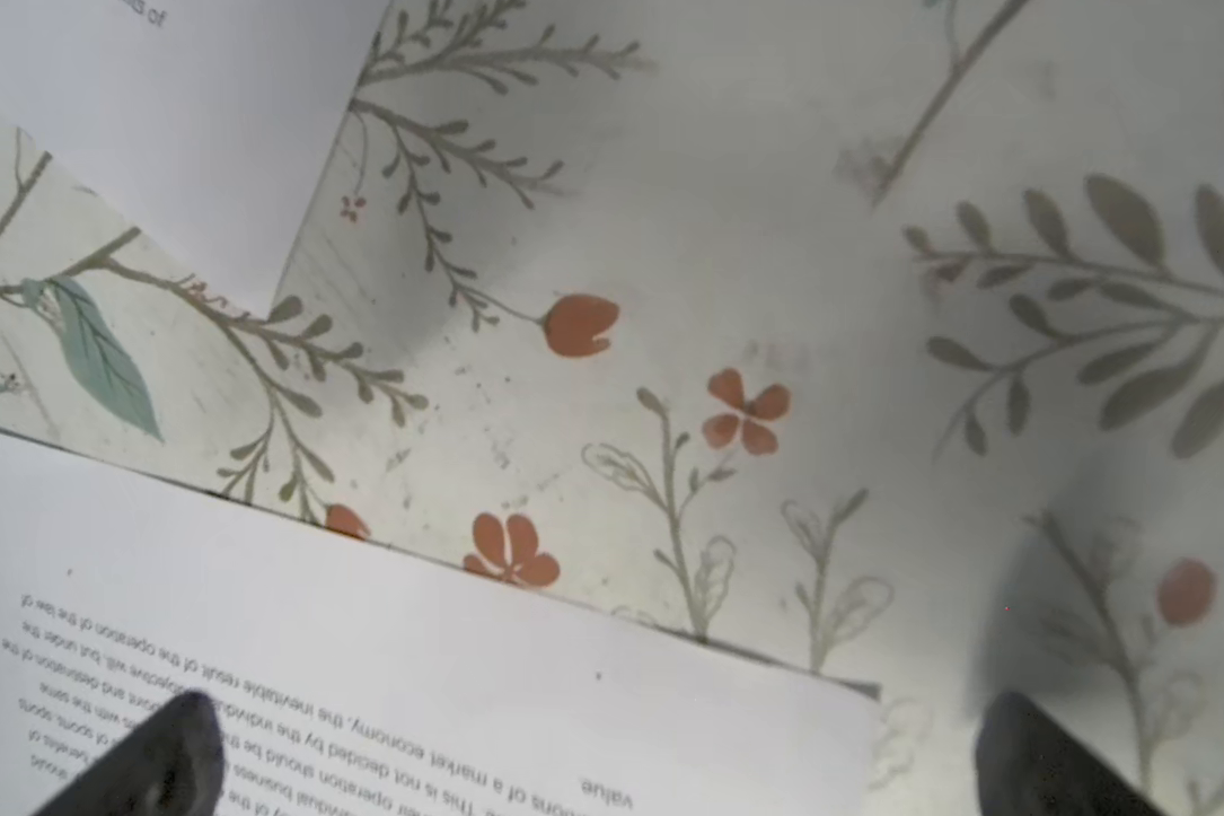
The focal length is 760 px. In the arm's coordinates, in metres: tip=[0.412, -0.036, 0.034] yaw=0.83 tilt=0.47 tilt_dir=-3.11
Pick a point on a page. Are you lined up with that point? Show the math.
Page: at (539, 804)
Spot straight below the gripper: (647, 635)
Gap right in the picture ≈ -0.018 m
Gap up in the picture ≈ -0.033 m
Picture right, in the arm's axes = (cos(yaw), sin(yaw)) = (cos(0.83), sin(0.83)) = (0.675, 0.738)
Picture up, in the arm's axes = (-sin(yaw), cos(yaw)) = (-0.738, 0.675)
Move = gap right × picture right + gap up × picture up = -0.018 × (0.675, 0.738) + (-0.033) × (-0.738, 0.675) = (0.012, -0.036) m
New position = tip + move = (0.412, -0.036) + (0.012, -0.036) = (0.424, -0.072) m
Length of the move = √(0.012² + (-0.036)²) = 0.038 m
Lined up (within 0.02 m)? 0.038 ≥ 0.02, so no
